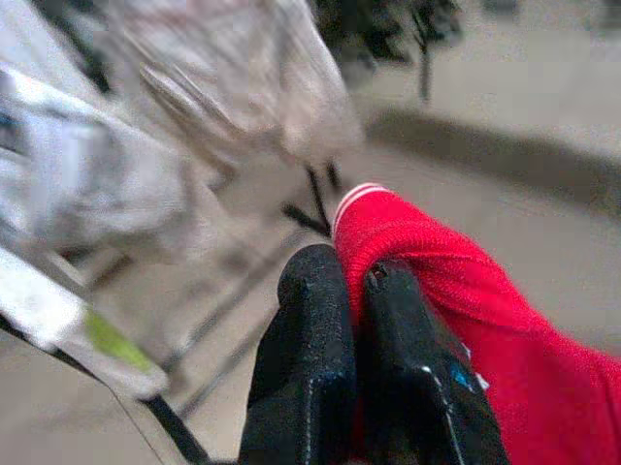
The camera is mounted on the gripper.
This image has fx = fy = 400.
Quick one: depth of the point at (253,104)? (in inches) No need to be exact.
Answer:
I'd say 29 inches.
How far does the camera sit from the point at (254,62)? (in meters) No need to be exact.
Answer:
Maybe 0.69 meters.
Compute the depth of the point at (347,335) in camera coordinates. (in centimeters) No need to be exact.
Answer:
About 6 centimeters from the camera.
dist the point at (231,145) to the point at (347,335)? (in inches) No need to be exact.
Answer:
~29 inches
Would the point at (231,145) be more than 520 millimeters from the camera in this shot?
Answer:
Yes
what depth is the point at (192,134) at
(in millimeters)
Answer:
Roughly 755 millimeters.
